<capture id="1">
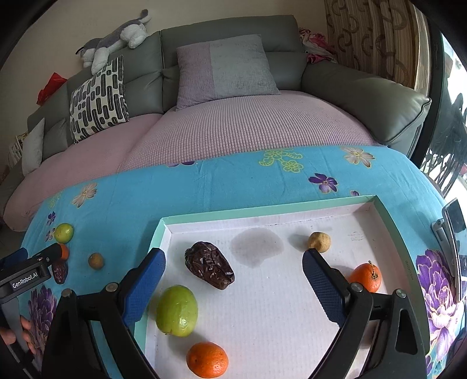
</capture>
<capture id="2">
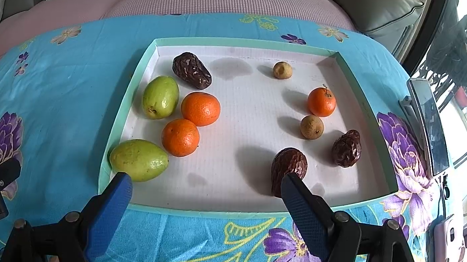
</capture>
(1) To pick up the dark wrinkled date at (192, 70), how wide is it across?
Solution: about 3 cm
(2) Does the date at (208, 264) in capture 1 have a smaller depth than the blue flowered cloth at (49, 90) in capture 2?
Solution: yes
